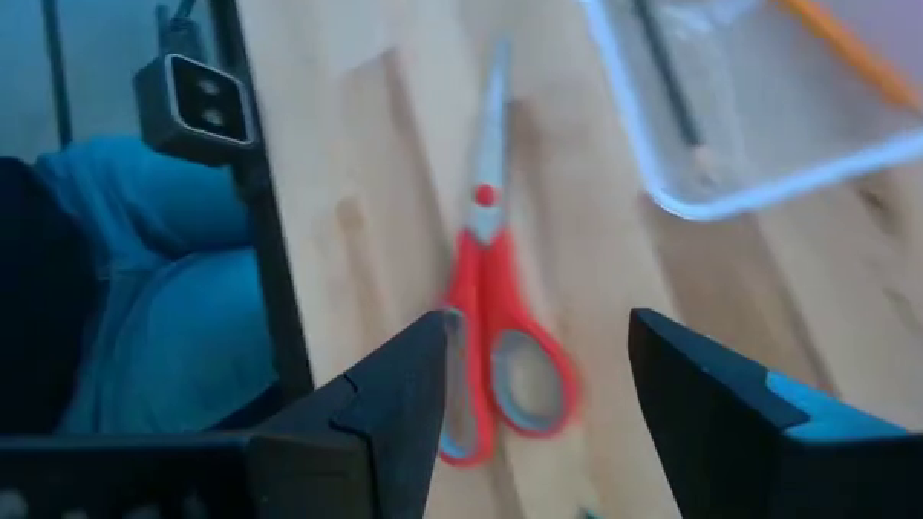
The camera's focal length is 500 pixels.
How much distance separates the camera from the orange pencil at (868, 65)? A rough figure will do.
186 millimetres
Does aligning the hand with the red-handled scissors at (495, 329) involve moving right? Return a boolean.
False
my fingertips and the dark thin pencil at (645, 0): how far apart? A rough figure will do.
173 millimetres
My fingers vs the orange pencil at (868, 65): how far apart, left to right? A rough figure will do.
Right by 129 millimetres
if the hand moves 210 millimetres straight ahead, does it still fall short of the red-handled scissors at (495, 329)
Return a boolean.
False
